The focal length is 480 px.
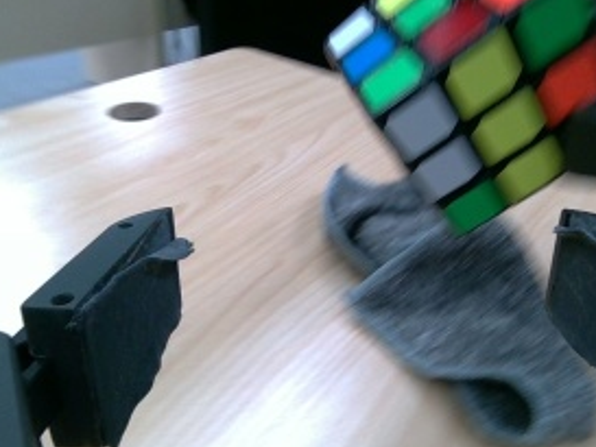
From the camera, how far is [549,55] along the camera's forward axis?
114 millimetres

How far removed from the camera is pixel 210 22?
4.853 ft

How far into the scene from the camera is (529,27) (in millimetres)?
111

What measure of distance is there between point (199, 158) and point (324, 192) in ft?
0.38

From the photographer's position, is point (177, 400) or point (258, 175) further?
point (258, 175)

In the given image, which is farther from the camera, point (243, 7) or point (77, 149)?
point (243, 7)

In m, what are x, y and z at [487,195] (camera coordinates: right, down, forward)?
(0.056, -0.008, 0.137)

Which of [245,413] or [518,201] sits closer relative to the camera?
[518,201]

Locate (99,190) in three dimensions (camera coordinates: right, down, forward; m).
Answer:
(-0.150, -0.025, 0.364)

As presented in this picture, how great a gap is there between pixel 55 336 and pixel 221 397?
175 mm

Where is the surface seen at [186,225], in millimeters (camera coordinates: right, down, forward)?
(-78, 2, 335)

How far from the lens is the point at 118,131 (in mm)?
447

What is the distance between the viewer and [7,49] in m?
1.45

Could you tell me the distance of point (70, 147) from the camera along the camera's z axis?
41.7 centimetres

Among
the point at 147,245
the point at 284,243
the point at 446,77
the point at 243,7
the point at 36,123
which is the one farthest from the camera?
the point at 243,7

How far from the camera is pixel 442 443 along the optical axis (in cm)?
21.3

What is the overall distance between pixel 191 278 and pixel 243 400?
0.300ft

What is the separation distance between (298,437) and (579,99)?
0.17m

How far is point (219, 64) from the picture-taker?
618 millimetres

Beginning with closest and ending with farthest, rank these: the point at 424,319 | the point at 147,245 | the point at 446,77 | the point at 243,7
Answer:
the point at 147,245, the point at 446,77, the point at 424,319, the point at 243,7

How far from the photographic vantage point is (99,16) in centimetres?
164.3

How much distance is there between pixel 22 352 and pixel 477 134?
0.364ft

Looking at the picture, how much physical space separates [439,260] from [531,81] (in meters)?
0.17
